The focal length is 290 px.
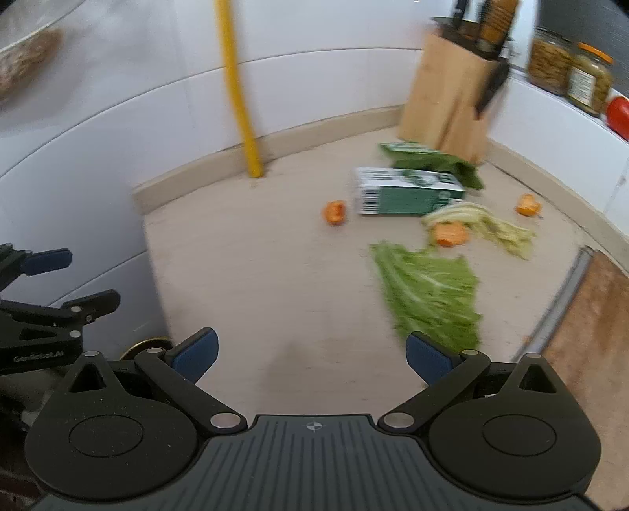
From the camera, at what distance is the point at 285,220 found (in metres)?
0.339

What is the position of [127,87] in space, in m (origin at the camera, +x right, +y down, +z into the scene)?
(-0.241, -0.230, 0.272)

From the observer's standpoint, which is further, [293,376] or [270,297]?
[270,297]

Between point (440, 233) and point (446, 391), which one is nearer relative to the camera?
point (446, 391)

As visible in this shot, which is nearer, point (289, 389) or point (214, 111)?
point (289, 389)

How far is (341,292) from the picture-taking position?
26.4cm

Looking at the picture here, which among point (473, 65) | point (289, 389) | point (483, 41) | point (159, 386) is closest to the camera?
point (159, 386)

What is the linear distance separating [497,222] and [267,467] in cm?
34.6

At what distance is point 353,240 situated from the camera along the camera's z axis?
310 mm

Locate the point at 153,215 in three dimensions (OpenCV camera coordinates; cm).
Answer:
(-22.2, -6.9, 36.2)

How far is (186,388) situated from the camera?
0.067 metres

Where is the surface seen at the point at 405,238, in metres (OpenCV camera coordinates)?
(0.099, -0.029, 0.309)

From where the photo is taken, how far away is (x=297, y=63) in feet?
1.228

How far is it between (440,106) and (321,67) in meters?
0.200

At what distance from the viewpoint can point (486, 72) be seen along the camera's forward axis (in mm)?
293

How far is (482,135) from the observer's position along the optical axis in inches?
15.48

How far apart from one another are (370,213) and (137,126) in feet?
1.088

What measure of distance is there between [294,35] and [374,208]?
0.965ft

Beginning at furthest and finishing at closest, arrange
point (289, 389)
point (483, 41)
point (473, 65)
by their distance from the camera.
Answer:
point (473, 65) > point (483, 41) > point (289, 389)

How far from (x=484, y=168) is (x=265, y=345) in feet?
1.470

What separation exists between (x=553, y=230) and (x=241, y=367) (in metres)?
0.431

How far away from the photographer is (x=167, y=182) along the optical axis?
1.243 ft

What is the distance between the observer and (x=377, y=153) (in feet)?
1.480
